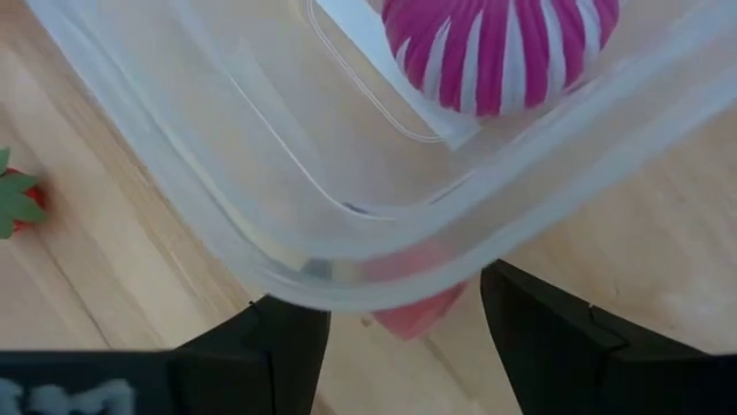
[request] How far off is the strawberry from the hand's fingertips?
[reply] 16.7 cm
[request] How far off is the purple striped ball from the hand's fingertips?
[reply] 6.2 cm
